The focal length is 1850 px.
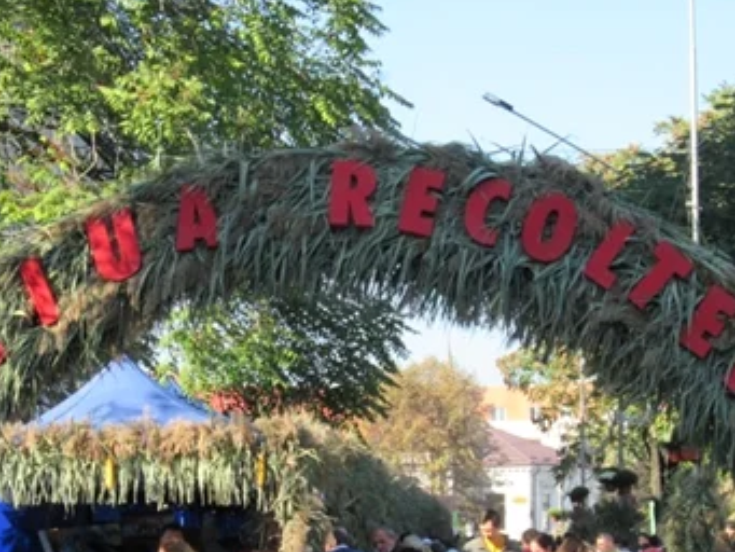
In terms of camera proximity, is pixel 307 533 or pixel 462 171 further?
pixel 307 533

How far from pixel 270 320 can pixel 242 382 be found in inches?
37.4

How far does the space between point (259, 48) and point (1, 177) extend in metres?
3.58

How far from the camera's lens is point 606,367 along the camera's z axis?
1129cm

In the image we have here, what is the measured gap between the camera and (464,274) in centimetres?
1115

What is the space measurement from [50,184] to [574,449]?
4246 centimetres

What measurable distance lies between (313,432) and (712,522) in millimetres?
14481

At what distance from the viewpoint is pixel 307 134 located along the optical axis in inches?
951

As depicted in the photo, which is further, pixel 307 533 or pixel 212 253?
pixel 307 533

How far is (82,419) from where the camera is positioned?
17.8m

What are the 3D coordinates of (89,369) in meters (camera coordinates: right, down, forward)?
(-1.77, 0.59, 11.71)

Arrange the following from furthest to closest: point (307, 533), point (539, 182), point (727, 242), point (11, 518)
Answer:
1. point (727, 242)
2. point (11, 518)
3. point (307, 533)
4. point (539, 182)

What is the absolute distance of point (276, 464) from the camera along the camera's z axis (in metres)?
16.5

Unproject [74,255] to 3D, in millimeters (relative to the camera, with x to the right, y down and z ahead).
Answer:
(-1823, -129, 11473)

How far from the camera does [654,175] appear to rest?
39053mm

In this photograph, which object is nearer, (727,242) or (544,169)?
(544,169)

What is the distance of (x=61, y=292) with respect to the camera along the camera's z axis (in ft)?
37.5

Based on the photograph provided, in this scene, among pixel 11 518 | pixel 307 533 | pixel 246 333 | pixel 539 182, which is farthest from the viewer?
pixel 246 333

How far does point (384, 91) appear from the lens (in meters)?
26.0

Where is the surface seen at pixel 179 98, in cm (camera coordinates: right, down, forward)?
(-221, -209, 2189)

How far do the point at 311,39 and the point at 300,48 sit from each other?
215mm

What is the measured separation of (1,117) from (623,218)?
12.7m

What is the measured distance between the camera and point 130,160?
899 inches
